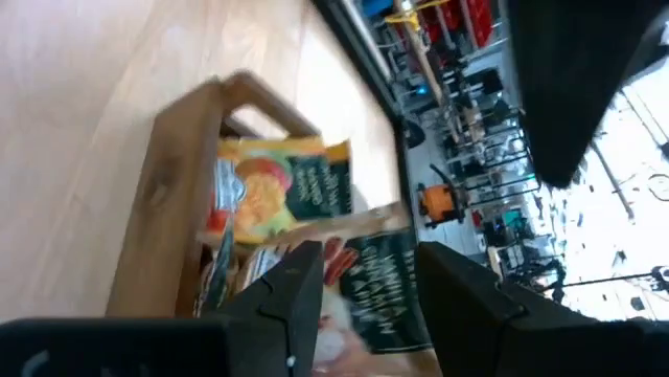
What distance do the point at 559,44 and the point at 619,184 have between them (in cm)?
459.2

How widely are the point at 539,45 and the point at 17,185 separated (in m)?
0.19

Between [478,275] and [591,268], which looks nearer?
[478,275]

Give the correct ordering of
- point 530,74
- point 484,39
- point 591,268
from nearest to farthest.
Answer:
1. point 530,74
2. point 591,268
3. point 484,39

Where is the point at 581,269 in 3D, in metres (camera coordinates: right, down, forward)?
(2.632, 0.854, 3.586)

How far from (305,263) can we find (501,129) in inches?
183.13

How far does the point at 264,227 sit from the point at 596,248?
4.49 meters

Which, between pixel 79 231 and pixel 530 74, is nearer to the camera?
pixel 530 74

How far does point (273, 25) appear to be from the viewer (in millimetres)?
330

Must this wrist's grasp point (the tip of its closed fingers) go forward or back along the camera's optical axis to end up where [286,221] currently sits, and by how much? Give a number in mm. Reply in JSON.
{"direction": "forward", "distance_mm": 56}

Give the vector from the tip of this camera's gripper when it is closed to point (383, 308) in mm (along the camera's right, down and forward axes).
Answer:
(6, 23, 10)

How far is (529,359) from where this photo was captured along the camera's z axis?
5.2 cm

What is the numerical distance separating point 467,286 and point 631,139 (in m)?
4.84

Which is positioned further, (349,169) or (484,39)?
(484,39)

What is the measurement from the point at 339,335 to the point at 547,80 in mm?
111

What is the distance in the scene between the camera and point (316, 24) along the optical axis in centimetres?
43.5

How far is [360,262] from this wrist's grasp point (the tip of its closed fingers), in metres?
0.02

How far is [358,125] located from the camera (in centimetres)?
47.6

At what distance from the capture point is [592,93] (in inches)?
4.03

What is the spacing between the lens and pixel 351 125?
0.45 metres

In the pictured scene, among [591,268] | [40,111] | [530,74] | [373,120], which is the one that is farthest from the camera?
[591,268]

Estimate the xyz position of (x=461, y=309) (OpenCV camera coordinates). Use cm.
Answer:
(2.7, 2.6, 7.4)

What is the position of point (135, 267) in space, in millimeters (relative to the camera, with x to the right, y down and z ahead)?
(-84, 32, 140)

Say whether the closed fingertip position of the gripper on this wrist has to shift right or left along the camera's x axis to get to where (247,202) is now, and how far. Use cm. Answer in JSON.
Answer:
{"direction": "left", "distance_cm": 5.4}

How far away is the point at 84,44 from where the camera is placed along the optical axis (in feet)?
0.52

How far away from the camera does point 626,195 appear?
3.54 m

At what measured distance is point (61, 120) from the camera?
14.1cm
